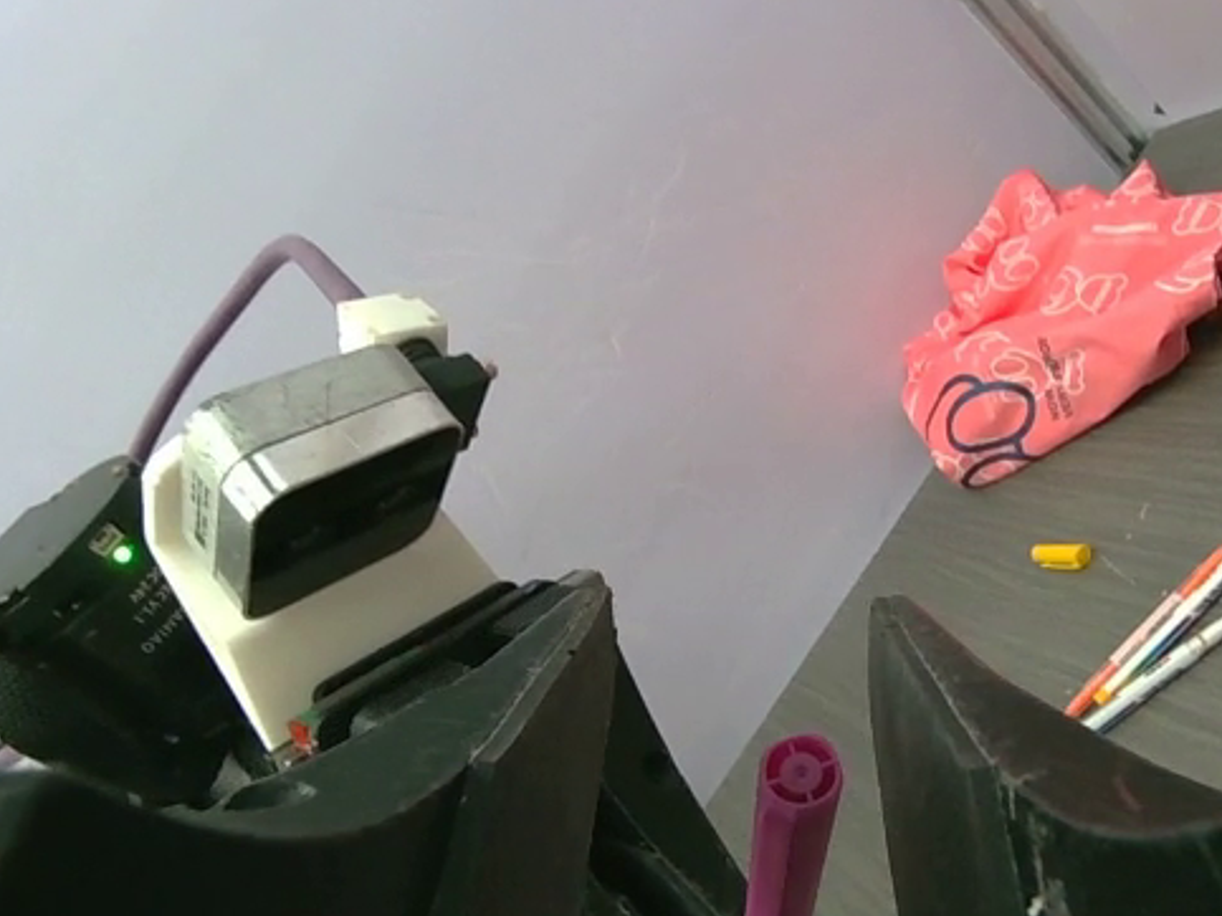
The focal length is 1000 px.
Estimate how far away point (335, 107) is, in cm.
67.4
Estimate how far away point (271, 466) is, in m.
0.161
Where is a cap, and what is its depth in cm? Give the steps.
Location: (793, 833)
Opposite edges: (751, 841), (827, 850)
Apparent size = sqrt((827 - 751)^2 + (850 - 841)^2) = 77 px
Physical size ≈ 1.1 cm
Distance = focal length * physical size / apparent size = 1000 * 1.1 / 77 = 14.3 cm
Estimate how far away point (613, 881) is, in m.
0.200
